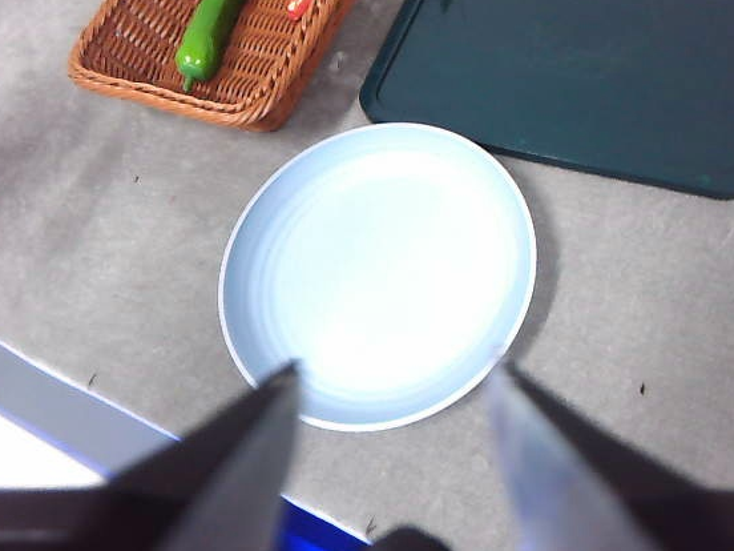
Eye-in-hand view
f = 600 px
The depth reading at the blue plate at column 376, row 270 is 38.5 cm.
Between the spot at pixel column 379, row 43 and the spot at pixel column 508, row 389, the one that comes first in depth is the spot at pixel column 508, row 389.
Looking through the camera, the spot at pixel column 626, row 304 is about 33.0 cm away.
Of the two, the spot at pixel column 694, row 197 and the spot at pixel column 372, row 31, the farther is the spot at pixel column 372, row 31.
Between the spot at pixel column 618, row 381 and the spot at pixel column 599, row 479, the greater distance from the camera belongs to the spot at pixel column 618, row 381.
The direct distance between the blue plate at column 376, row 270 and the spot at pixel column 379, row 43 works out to 19.1 cm.
